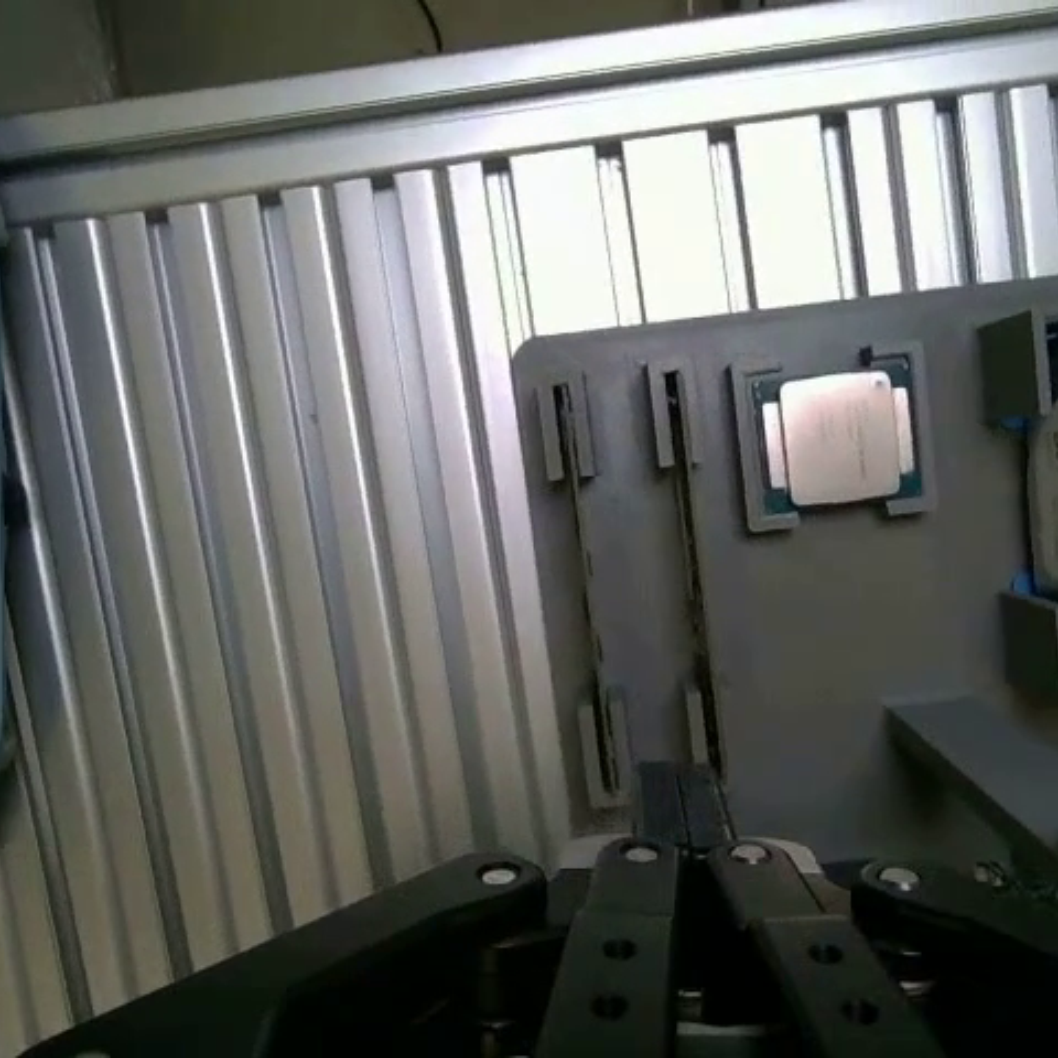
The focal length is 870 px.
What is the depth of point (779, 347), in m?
0.300
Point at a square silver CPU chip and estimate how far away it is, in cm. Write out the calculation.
Position in the image: (836, 417)
Opposite edges: (832, 374), (848, 501)
Size in the image = √((848 − 832)² + (501 − 374)²) = 128 px
Actual size ≈ 4.2 cm
Depth = focal length × actual size ÷ size in the image = 870 × 4.2 ÷ 128 = 28.5 cm
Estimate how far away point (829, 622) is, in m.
0.306
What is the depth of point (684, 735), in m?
0.308
